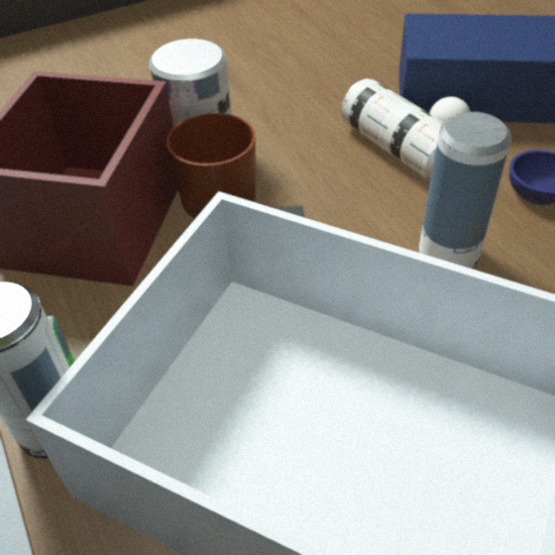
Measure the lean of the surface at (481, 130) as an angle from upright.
90 degrees

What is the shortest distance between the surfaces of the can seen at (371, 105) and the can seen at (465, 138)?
2.5 in

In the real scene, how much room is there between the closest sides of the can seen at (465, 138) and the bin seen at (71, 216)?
9.5 in

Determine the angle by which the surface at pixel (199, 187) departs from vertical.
3 degrees

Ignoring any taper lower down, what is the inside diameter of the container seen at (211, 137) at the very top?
3.0 in

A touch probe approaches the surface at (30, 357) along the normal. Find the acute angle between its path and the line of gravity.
90 degrees

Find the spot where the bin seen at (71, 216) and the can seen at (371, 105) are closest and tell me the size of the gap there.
7.2 in

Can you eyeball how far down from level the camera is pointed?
47 degrees

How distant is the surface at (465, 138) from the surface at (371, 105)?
8.1 in

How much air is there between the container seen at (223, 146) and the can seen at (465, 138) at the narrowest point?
6.4 in

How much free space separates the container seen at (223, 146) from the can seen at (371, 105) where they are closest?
5.0 in

